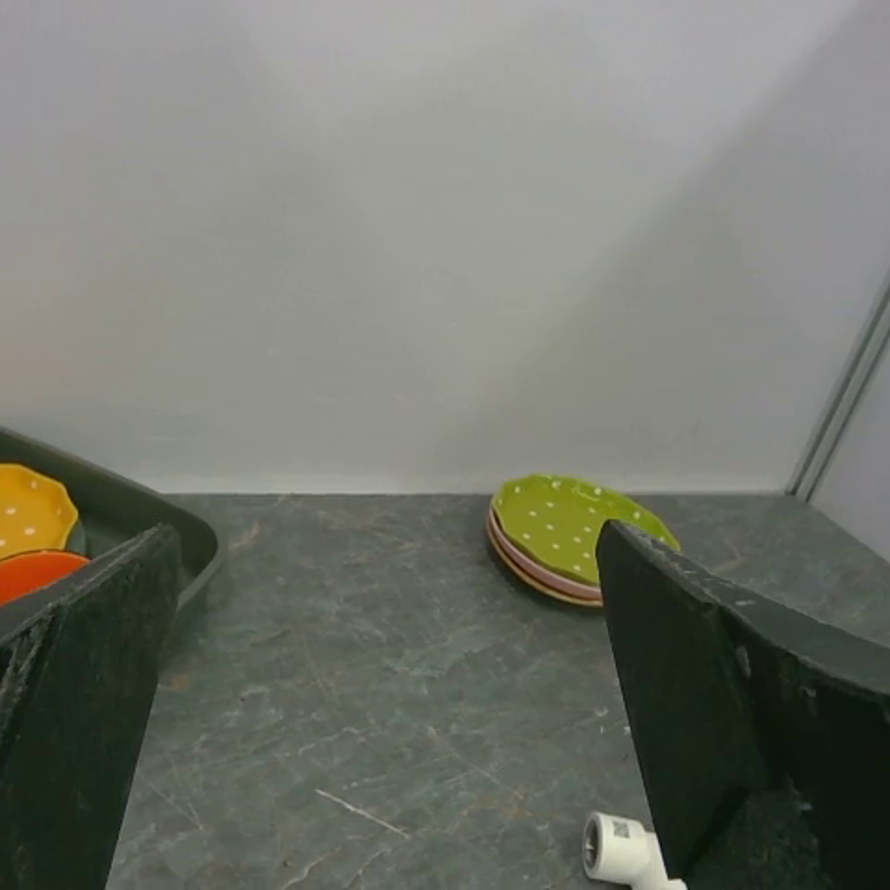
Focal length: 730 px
Which way is the white elbow at 622,851, left or right of the gripper jaws?
I'm going with right.
